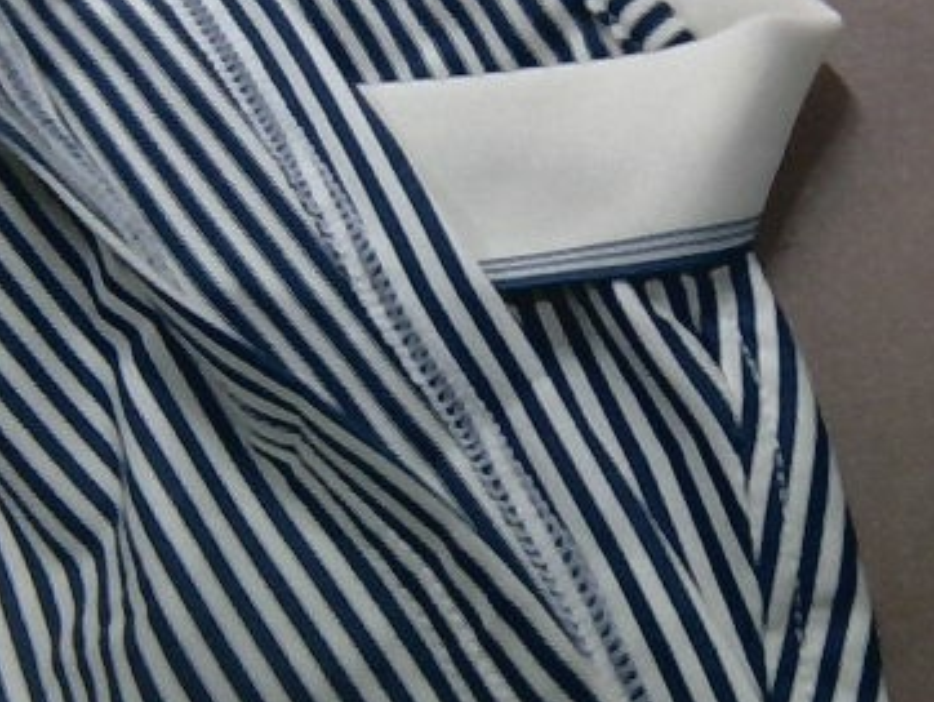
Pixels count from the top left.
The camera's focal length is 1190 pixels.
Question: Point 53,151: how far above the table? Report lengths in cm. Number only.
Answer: 1.8

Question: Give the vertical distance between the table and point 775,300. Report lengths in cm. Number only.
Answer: 0.0

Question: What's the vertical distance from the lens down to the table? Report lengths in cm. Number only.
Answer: 18.9

